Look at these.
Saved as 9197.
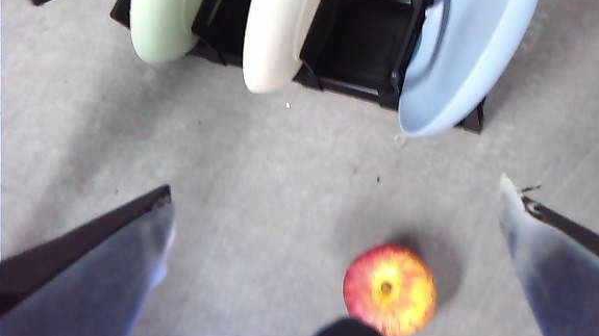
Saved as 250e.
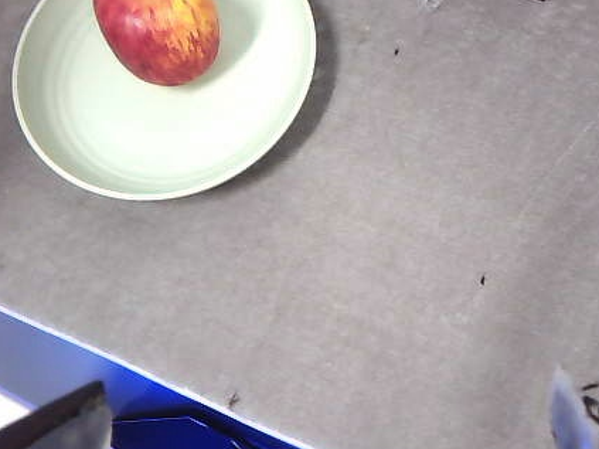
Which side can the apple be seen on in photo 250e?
Left.

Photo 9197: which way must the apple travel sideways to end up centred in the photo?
Left.

